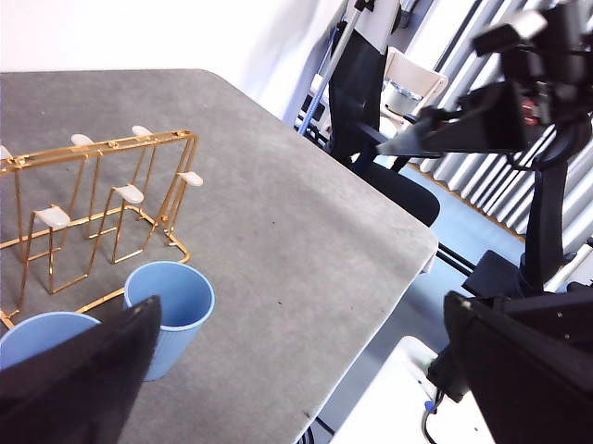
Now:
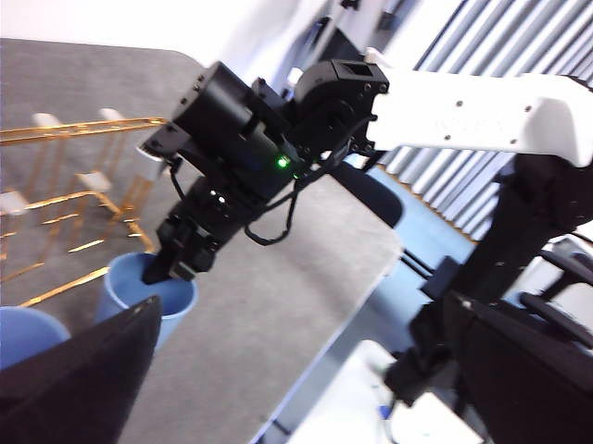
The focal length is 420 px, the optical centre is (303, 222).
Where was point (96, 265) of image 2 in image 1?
hidden
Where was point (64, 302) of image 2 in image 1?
[111, 309]
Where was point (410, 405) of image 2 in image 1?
[456, 400]
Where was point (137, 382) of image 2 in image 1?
on the gripper
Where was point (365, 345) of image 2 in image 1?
[406, 341]
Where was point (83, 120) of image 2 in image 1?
[115, 138]
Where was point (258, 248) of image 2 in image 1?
[291, 250]
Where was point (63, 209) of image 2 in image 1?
[104, 224]
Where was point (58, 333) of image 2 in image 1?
hidden
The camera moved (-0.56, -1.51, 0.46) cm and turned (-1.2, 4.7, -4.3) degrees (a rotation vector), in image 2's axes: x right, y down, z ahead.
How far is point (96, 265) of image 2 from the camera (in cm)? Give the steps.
In image 1: hidden, so can't triangulate
Depth: about 51.0 cm
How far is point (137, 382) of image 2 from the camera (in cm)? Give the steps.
In image 1: it moves with the camera, so can't triangulate
Depth: about 11.6 cm
